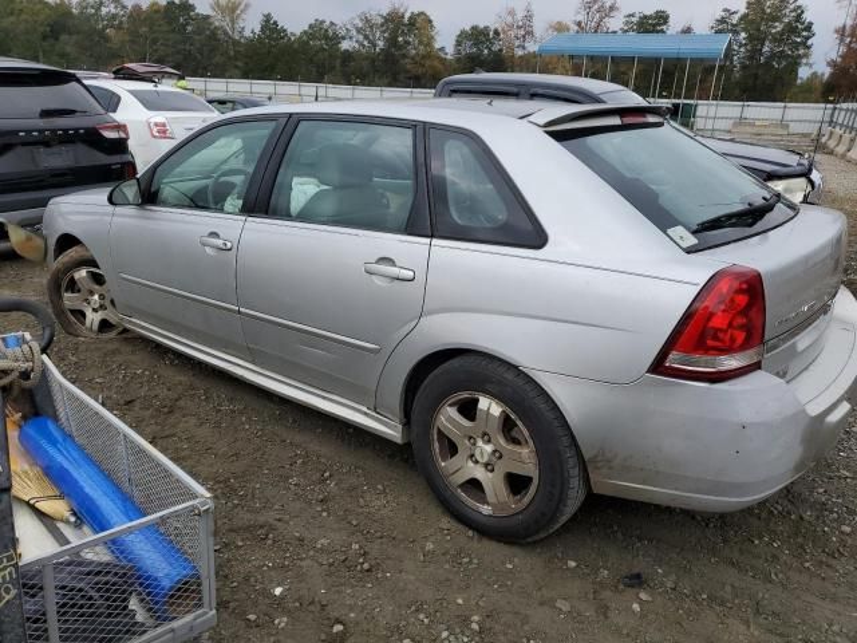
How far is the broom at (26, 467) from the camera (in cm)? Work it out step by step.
Edges: (8, 407), (72, 524)
Physical size ~ 44.3 cm
Size in the image = sqrt((72 - 8)**2 + (524 - 407)**2) = 133 px
Focal length ~ 720 px
Depth = focal length * physical size / size in the image = 720 * 44.3 / 133 = 239.8 cm
